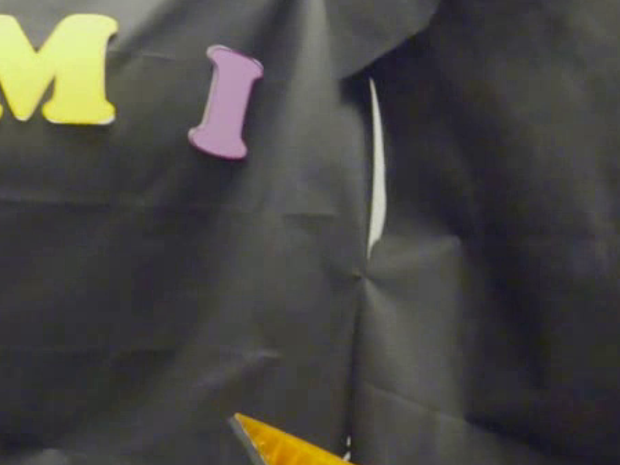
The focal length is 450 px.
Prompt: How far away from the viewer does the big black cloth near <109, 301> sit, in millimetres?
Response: roughly 962 mm

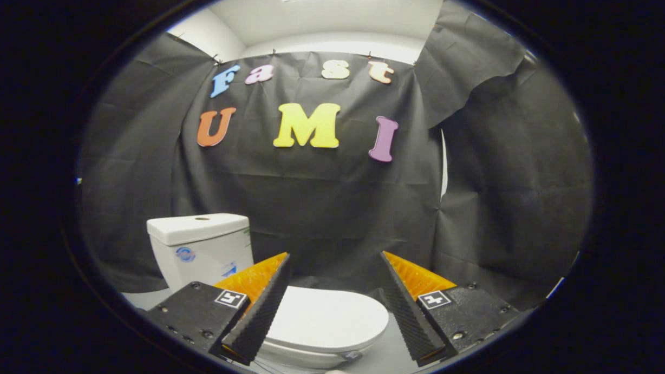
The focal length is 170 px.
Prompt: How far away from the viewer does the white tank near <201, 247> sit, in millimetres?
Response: roughly 305 mm

